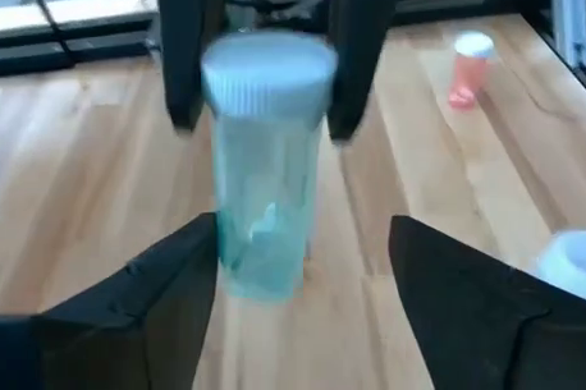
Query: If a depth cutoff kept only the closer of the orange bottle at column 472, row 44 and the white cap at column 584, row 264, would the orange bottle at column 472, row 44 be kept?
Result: no
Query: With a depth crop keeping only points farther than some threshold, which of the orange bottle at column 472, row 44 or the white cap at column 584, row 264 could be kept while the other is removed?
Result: the orange bottle
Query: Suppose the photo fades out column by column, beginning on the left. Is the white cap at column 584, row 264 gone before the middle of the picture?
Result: no
